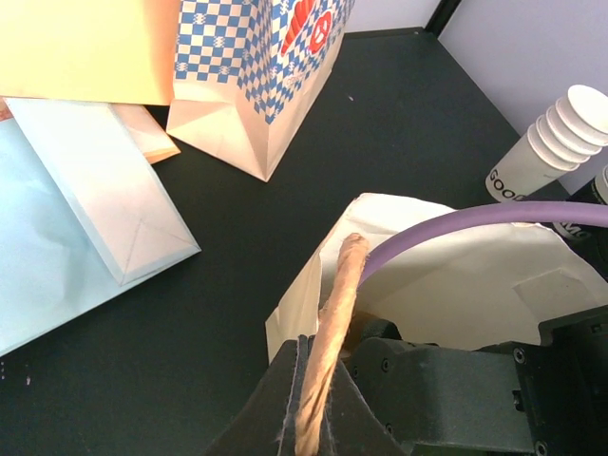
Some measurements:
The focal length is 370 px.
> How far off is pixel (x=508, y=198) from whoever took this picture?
~593 mm
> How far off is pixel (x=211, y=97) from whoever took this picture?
~449 mm
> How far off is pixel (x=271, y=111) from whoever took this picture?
~403 mm
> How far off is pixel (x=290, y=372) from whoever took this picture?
~73 mm
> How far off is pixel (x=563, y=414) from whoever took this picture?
~159 mm
